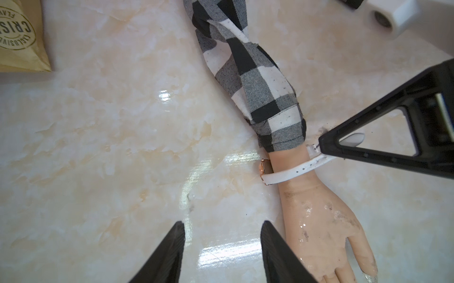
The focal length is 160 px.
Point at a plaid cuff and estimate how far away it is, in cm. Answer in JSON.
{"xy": [245, 70], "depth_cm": 16.2}
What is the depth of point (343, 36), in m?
0.246
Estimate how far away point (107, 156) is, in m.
0.210
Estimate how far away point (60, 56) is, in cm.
22.6
